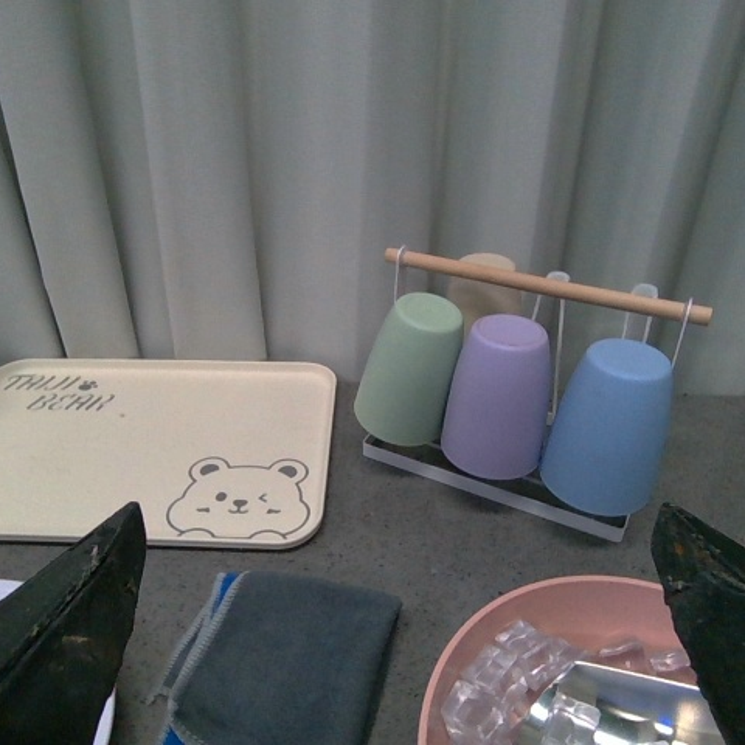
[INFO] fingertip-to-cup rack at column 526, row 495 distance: 16.9 in.
